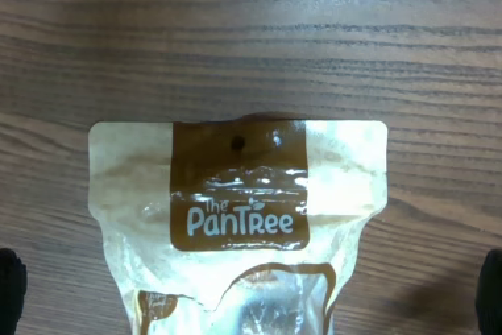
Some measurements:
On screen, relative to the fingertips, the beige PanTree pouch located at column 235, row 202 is higher.
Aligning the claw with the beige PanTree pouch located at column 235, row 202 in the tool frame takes 0.4 centimeters left and 5.8 centimeters down.
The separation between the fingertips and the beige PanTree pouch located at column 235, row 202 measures 12.0 centimeters.
